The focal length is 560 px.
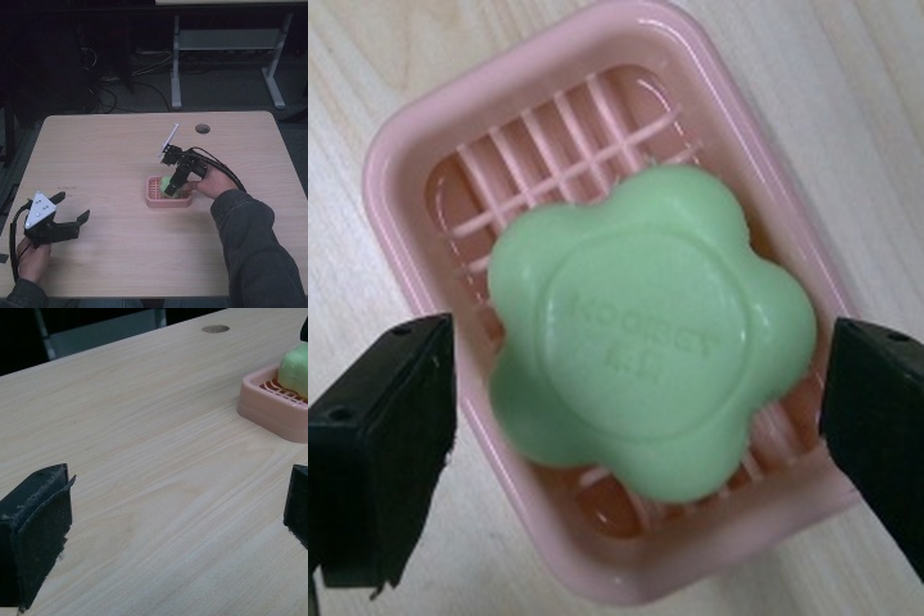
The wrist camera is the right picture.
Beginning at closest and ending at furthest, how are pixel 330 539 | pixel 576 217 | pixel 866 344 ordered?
pixel 330 539 < pixel 866 344 < pixel 576 217

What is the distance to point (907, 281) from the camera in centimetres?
15.2

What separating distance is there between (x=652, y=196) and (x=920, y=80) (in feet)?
0.313

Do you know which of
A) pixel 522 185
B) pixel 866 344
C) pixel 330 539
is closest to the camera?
pixel 330 539

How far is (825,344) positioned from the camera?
0.412 ft

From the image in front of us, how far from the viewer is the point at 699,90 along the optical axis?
0.120 metres

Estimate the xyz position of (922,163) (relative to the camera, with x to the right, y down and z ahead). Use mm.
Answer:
(81, -38, 152)

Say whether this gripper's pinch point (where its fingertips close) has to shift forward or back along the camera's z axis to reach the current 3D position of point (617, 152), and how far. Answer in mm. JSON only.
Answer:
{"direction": "forward", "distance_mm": 25}

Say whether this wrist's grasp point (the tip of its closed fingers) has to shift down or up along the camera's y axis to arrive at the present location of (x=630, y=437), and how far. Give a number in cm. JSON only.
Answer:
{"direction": "down", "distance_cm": 1.7}

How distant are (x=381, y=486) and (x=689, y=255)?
0.209 feet

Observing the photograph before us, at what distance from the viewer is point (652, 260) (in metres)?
0.102

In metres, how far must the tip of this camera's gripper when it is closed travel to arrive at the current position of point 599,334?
0.012

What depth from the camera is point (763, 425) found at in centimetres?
13.9

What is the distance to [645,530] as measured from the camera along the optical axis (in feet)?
0.427

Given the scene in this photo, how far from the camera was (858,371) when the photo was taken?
8.7 centimetres

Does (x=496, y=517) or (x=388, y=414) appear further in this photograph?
(x=496, y=517)

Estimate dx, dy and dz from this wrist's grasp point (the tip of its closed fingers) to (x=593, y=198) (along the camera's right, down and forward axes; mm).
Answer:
(-8, -33, 25)

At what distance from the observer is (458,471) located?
6.09 inches

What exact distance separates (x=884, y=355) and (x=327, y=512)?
75mm

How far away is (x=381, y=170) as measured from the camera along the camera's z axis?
0.392 feet

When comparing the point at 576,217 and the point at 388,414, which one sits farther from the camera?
the point at 576,217

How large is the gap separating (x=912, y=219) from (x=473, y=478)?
0.138 m

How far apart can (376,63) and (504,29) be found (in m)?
0.038

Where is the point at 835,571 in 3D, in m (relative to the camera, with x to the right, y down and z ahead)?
(0.059, 0.071, 0.154)

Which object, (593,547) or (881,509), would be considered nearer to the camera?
(881,509)

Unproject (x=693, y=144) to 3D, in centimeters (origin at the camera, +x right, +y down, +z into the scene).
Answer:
(1.8, -3.8, 13.2)

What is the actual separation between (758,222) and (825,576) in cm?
9.9
